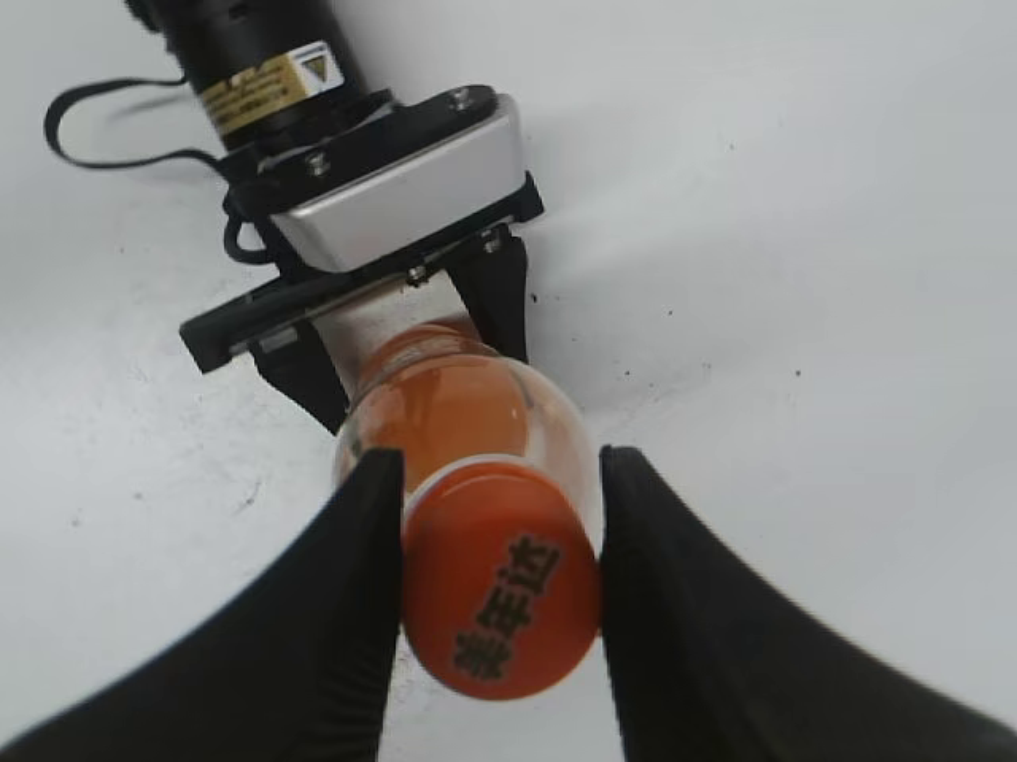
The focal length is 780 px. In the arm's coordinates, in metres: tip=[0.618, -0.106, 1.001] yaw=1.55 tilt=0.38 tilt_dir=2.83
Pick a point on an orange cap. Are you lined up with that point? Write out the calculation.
Orange cap: pixel (501, 596)
Where the gripper would land: (504, 514)
Error right in the picture ≈ -0.003 m
Error up in the picture ≈ -0.007 m
Picture right, in the arm's axes = (cos(yaw), sin(yaw)) = (cos(1.55), sin(1.55)) = (0.021, 1.000)
Picture up, in the arm's axes = (-sin(yaw), cos(yaw)) = (-1.000, 0.021)
Move = error right · picture right + error up · picture up = -0.003 · (0.021, 1.000) + (-0.007) · (-1.000, 0.021) = (0.007, -0.003) m
Goal = tip + move = (0.618, -0.106) + (0.007, -0.003) = (0.625, -0.109) m
Distance to move = √(0.007² + (-0.003)²) = 0.008 m
Lined up (within 0.02 m)? 0.008 < 0.02, so yes
